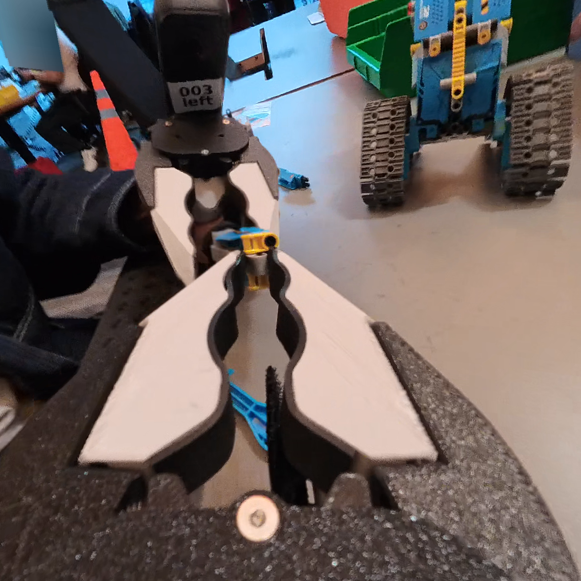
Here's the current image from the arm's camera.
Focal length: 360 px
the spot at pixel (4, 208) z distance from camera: 0.384 m
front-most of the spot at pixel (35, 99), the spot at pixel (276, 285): the spot at pixel (276, 285)
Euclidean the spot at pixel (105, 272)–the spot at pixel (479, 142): 0.518 m
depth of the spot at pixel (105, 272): 0.527 m
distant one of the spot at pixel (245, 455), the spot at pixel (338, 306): the spot at pixel (245, 455)
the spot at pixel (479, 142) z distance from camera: 0.400 m
